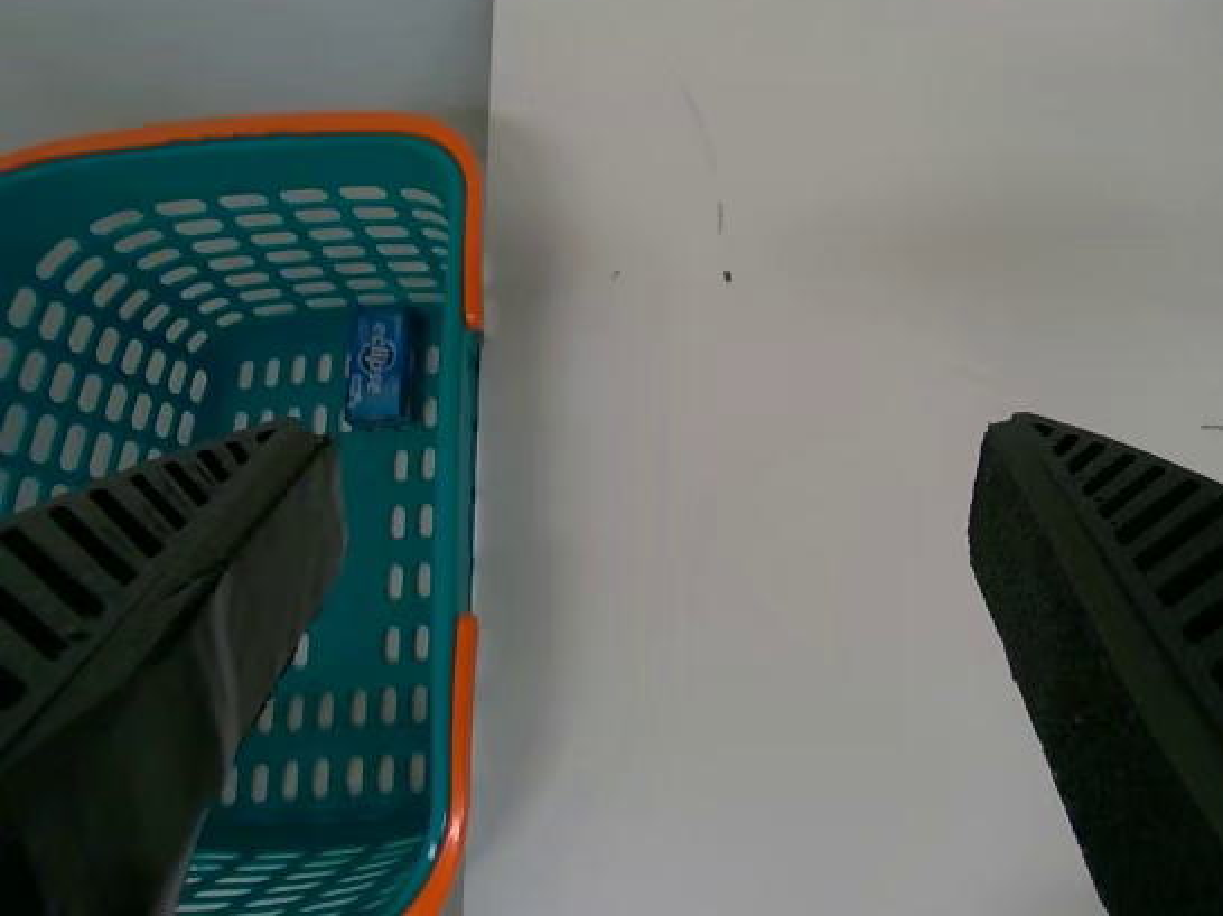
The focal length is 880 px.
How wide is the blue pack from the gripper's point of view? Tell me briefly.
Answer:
My estimate is 3.9 centimeters.
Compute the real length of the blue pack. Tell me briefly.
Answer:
It's about 7.8 centimeters long.
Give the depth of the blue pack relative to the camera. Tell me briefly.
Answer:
I'd say 56.9 centimeters.
